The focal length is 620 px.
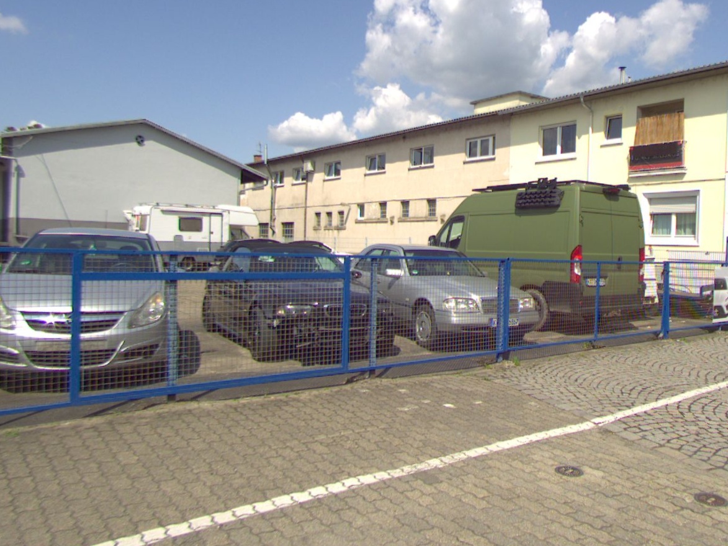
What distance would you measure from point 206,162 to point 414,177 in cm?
1167

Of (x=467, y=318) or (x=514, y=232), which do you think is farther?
(x=514, y=232)

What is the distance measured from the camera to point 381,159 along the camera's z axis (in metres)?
40.4

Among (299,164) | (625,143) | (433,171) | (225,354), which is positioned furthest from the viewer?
(299,164)

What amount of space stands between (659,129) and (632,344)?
13605 mm

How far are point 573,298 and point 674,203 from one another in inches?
556

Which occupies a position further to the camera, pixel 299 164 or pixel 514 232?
pixel 299 164

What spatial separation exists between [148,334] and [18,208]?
28.1 metres

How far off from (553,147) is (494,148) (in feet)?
10.0

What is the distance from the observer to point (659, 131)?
19888 millimetres

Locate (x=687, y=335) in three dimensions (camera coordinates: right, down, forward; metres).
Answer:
(5.49, 1.04, 9.91)

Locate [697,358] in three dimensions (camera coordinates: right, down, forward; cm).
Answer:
(446, 111, 781)

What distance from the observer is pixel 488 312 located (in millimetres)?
8163

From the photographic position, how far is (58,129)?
30.7m

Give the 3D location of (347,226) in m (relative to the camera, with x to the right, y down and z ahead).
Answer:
(-0.91, -2.66, 36.97)

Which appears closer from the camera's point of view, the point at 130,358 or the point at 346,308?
the point at 130,358

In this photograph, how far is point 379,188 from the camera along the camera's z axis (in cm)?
3422

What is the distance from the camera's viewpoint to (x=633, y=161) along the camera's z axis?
20778 mm

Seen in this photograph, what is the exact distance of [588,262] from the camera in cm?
844

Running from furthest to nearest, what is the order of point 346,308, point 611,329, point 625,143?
point 625,143 > point 611,329 > point 346,308

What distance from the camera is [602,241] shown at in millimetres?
10057

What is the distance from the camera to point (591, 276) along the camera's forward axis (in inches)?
335

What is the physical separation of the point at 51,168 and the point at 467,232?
83.8ft
